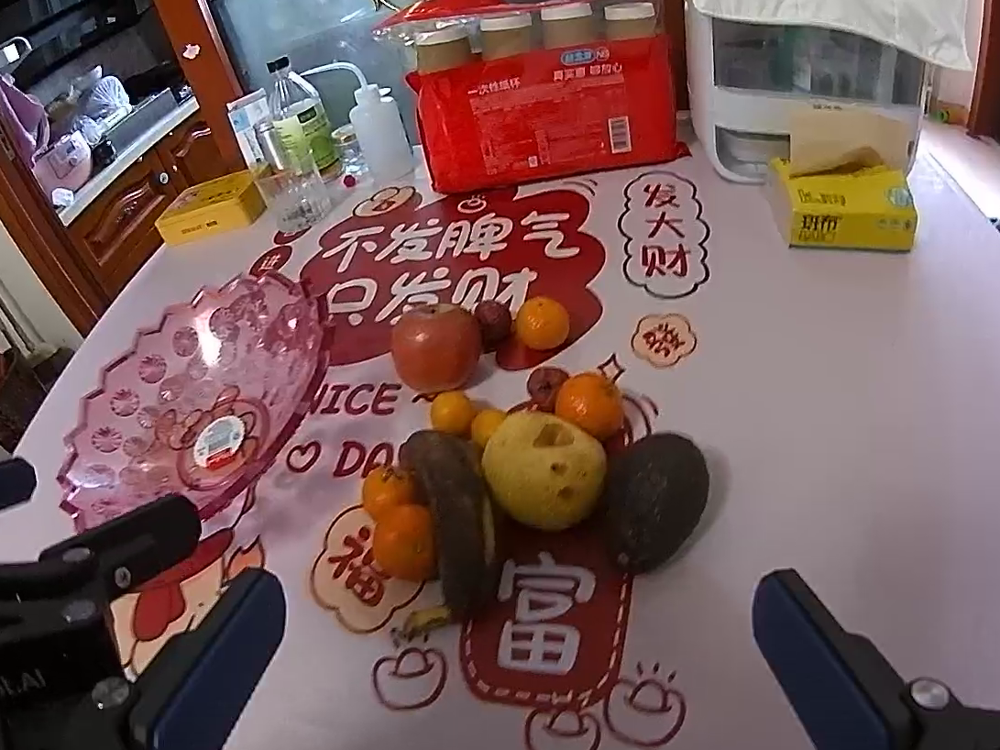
### Suppose the dark avocado at <656, 488> stays put and the white appliance at <819, 12> is blown away from it. Would the white appliance at <819, 12> drift to the right in the photo? Answer in JSON.
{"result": "yes"}

### To put the dark avocado at <656, 488> on the opposite side of the white appliance at <819, 12> in the camera's view, should it be moved left or right? Answer in JSON.
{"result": "right"}

### If the picture were flipped upside down, would the red apple at <433, 343> be above the dark avocado at <656, 488>? Answer in JSON.
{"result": "no"}

